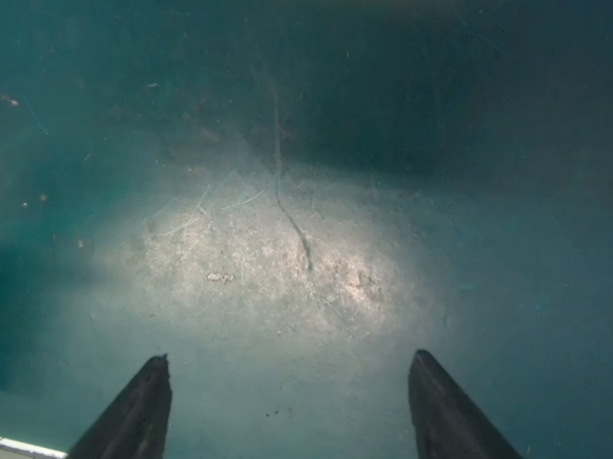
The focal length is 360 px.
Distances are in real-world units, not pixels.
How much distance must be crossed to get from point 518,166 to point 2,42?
0.263 meters

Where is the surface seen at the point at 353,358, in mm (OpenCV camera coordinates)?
(24, 62, 207)

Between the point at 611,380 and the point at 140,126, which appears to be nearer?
the point at 140,126

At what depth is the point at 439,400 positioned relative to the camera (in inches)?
3.33

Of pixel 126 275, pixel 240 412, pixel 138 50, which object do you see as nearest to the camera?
pixel 138 50

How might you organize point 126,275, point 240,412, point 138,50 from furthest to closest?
point 240,412, point 126,275, point 138,50

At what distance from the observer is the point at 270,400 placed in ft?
0.713

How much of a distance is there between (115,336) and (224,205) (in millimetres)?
98

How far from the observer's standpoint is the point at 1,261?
0.653 ft

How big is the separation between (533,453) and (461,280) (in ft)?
0.324

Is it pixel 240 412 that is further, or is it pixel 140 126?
pixel 240 412

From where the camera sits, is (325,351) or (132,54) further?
(325,351)

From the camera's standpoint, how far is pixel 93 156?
180mm

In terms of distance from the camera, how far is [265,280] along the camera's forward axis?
19.6 centimetres

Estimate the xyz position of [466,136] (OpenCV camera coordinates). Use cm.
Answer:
(7.5, -4.2, 17.2)

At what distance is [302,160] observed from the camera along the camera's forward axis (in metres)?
0.177

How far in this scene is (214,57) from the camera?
164mm

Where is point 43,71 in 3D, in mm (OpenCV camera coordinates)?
(-136, -76, 168)

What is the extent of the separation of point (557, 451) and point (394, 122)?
18.4 cm

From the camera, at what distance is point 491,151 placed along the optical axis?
0.174 metres

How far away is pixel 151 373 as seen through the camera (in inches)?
3.51

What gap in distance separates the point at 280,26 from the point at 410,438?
214mm

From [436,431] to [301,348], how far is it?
0.409 ft
